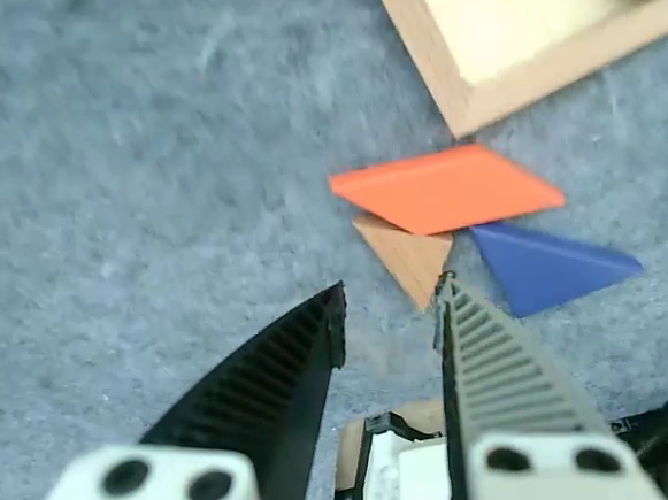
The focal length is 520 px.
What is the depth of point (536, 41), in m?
0.143
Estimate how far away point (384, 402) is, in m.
0.230
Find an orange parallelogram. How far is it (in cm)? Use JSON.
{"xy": [455, 189], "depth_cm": 16.1}
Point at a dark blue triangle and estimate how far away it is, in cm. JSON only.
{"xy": [543, 270], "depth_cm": 17.9}
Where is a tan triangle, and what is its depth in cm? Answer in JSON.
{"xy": [412, 258], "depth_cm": 17.6}
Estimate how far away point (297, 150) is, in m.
0.163
